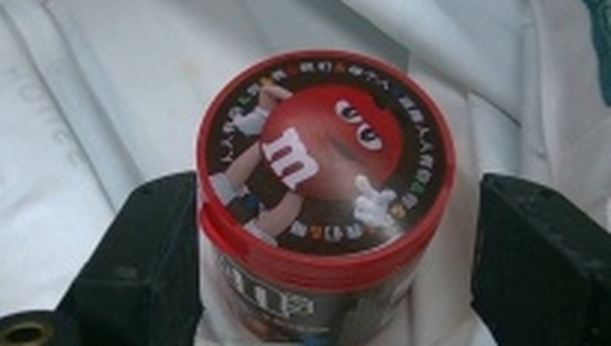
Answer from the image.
Can you measure the surface at <216, 201> to the surface at <505, 129>?
About 4.1 inches

Can you measure the surface at <302, 135> to the surface at <228, 266>?
About 1.5 inches

Can you measure the surface at <153, 326> to the surface at <96, 153>?
About 6.8 inches

